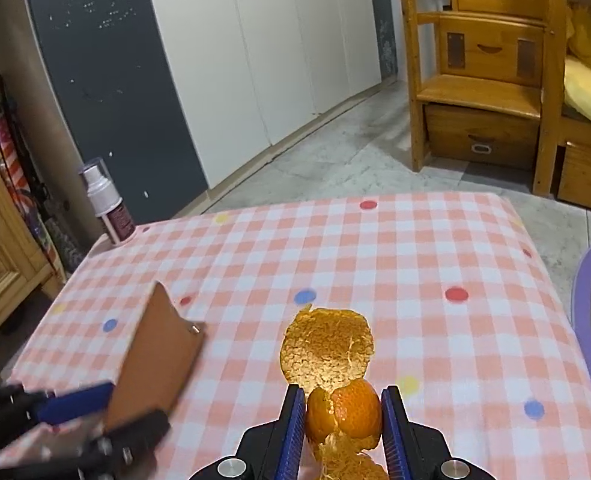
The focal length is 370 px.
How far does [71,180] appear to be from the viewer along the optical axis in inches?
39.60

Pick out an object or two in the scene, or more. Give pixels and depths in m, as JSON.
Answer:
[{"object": "orange peel", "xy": [345, 416], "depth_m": 0.100}, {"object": "pink-checked tablecloth", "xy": [398, 260], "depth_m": 0.254}]

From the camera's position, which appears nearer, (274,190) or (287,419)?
(287,419)

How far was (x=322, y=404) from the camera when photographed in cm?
10.5

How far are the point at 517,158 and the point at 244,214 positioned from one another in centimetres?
113.1

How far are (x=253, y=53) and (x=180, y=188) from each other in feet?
1.99

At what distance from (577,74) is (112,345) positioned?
129.7 centimetres

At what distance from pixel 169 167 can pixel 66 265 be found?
1.800ft

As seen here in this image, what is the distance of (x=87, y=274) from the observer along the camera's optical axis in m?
0.35

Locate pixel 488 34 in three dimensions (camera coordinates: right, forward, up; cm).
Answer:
(67.0, 109.6, 81.0)

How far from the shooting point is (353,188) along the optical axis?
4.086 ft

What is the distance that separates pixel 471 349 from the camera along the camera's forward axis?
0.18m

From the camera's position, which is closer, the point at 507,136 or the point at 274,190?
the point at 507,136

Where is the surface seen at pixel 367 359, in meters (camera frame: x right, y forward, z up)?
(0.025, 0.121, -0.041)

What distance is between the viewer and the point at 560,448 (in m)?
0.12

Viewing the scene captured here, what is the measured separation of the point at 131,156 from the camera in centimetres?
103.5

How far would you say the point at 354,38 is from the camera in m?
1.88
